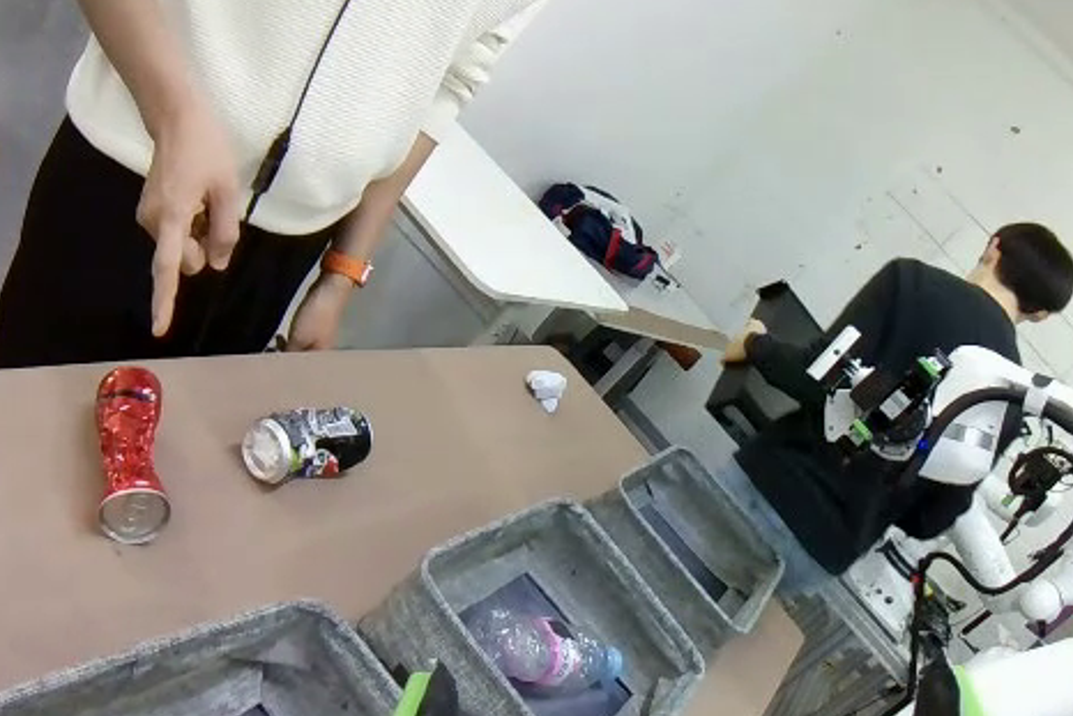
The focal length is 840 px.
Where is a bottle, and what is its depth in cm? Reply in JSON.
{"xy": [544, 654], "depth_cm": 65.7}
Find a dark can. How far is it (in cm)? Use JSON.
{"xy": [307, 440], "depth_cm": 64.2}
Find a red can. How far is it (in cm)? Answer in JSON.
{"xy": [130, 397], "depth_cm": 50.9}
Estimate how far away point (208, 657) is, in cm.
41.8
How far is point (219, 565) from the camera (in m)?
0.534
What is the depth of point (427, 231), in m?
1.330
